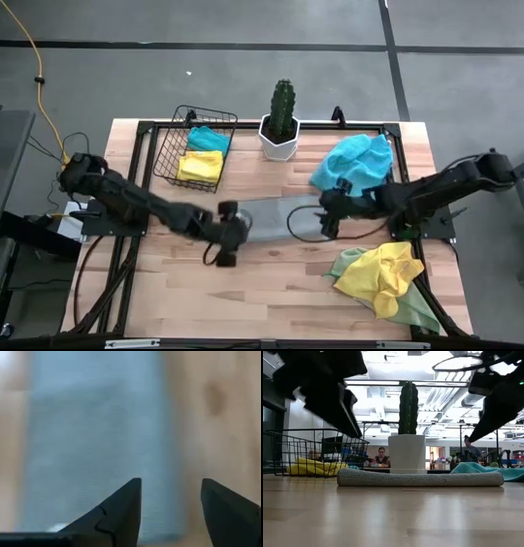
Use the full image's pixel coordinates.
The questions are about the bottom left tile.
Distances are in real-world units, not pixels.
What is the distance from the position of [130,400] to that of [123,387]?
0.017 m

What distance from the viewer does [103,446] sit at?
0.212 metres

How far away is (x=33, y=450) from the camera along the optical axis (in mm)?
229

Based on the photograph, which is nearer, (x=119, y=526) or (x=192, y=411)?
(x=119, y=526)

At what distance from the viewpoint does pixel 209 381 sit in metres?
0.204

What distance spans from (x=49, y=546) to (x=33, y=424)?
8.78 inches

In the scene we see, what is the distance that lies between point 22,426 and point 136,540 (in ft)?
0.652

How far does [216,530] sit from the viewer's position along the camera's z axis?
0.268 ft

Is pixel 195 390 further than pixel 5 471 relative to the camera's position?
No

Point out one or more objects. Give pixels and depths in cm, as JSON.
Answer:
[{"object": "towel", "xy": [95, 428], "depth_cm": 21.9}]

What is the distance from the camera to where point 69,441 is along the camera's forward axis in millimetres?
222

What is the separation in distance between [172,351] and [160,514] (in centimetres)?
16.1

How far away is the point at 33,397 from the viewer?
0.814 ft

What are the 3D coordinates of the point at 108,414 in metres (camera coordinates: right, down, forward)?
(-0.021, -0.034, 0.220)

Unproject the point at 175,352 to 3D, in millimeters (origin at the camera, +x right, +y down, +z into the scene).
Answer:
(46, -98, 222)

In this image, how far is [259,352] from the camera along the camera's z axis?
0.199m

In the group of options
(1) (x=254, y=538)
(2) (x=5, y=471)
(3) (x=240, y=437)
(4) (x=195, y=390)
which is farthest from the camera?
(2) (x=5, y=471)

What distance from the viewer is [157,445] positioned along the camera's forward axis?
199 mm
